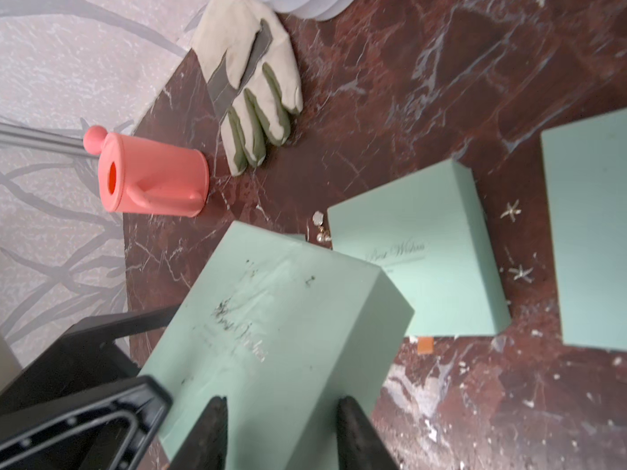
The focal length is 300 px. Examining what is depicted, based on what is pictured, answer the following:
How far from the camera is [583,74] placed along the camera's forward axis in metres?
0.175

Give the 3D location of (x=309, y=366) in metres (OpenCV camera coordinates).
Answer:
(-0.002, 0.037, 0.091)

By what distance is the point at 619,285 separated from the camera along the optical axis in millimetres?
141

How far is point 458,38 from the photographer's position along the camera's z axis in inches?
8.42

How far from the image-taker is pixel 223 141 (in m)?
0.397

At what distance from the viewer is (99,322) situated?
0.163 m

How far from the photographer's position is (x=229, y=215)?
385 mm

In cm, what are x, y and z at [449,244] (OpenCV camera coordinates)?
(7.5, 0.5, 18.0)

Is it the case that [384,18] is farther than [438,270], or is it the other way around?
[384,18]

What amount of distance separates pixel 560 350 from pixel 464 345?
1.85 inches

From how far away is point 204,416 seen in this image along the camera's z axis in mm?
80

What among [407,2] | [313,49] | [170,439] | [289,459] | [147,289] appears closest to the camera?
[289,459]

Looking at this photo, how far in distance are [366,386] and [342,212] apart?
14.5cm

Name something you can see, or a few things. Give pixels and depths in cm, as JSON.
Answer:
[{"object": "limp cloth glove", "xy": [253, 62], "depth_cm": 33.9}]

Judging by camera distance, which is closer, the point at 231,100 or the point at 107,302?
the point at 231,100

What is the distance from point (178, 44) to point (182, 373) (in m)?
0.544

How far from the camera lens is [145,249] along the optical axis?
1.904ft

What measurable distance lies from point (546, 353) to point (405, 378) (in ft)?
0.288
